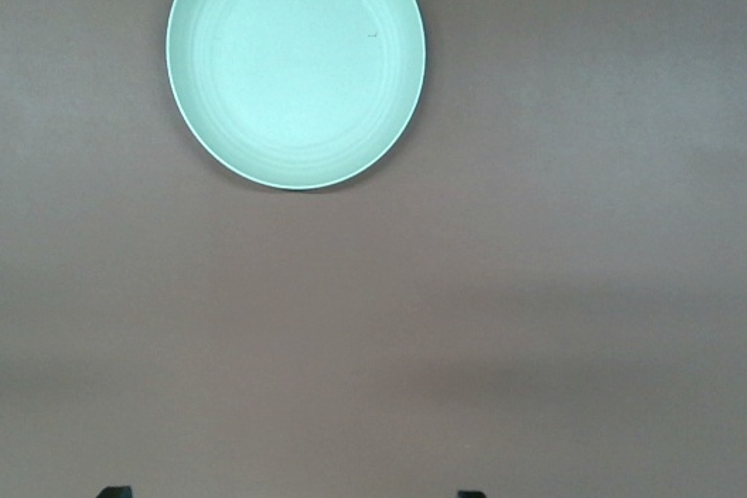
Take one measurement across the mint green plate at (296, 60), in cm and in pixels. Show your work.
Physical size ≈ 22.3 cm
Edges: (170, 75), (422, 75)
Size in the image = 422 − 170 = 252 px
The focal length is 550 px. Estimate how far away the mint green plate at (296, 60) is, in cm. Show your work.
Depth = focal length × physical size ÷ size in the image = 550 × 22.3 ÷ 252 = 48.7 cm
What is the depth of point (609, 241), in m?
0.543
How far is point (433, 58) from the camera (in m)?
0.500
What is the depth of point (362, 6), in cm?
48.6
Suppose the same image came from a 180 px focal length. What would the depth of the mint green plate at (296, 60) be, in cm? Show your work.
Depth = focal length × physical size ÷ size in the image = 180 × 22.3 ÷ 252 = 15.9 cm
